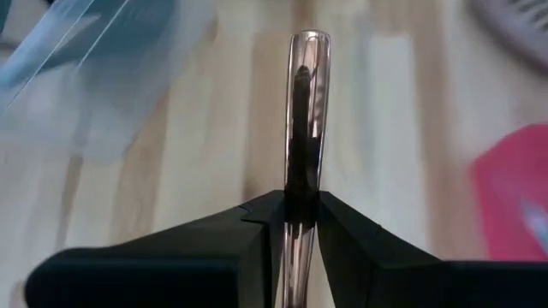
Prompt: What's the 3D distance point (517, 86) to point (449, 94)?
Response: Roughly 64 millimetres

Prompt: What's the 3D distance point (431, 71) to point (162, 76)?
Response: Roughly 285 millimetres

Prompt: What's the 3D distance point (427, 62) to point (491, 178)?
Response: Roughly 127 millimetres

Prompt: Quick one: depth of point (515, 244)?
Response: Roughly 234 millimetres

